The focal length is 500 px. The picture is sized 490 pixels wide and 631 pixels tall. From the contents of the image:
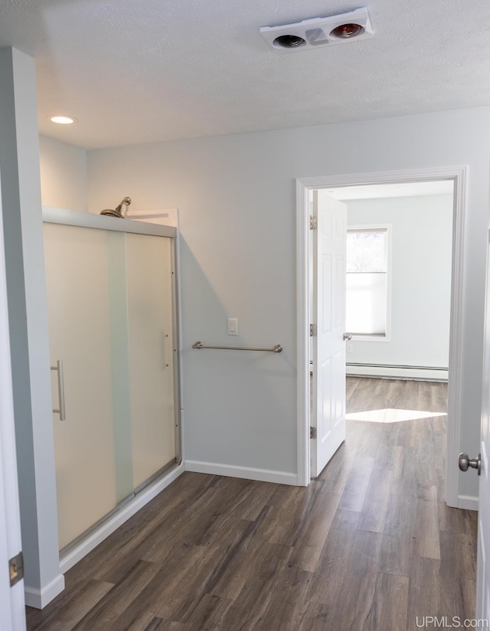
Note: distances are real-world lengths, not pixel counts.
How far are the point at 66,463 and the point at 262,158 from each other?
2202 millimetres

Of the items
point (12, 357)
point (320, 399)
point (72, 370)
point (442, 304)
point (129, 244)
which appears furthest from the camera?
point (442, 304)

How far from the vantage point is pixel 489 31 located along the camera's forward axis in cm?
190

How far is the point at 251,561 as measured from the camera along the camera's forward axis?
8.36ft

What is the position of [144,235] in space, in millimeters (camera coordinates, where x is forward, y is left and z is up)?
(3167, 638, 507)

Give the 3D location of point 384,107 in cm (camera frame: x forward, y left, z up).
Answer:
(280, -78, 117)

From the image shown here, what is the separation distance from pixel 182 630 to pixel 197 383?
1.75m

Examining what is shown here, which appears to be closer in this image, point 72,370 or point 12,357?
point 12,357

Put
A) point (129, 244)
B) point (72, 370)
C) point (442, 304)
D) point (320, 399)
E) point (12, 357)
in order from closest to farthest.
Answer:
point (12, 357) → point (72, 370) → point (129, 244) → point (320, 399) → point (442, 304)

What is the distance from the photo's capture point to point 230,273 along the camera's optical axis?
11.3ft

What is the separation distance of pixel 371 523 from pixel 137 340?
5.81 ft

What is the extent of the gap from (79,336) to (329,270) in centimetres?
191

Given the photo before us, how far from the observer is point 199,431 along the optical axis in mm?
3636

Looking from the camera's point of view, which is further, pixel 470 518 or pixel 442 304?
pixel 442 304

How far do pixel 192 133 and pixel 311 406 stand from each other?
6.83 ft

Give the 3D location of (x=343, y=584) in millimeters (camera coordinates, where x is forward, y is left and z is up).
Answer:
(2350, -461, -1264)

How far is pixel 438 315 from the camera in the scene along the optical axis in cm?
647

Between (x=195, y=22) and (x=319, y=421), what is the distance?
8.49ft

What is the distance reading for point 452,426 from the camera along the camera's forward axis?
3.02 meters

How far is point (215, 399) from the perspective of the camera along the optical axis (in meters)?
3.57

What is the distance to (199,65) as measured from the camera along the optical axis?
218 cm

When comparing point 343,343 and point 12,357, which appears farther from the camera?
point 343,343

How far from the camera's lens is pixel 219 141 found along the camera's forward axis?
338 centimetres
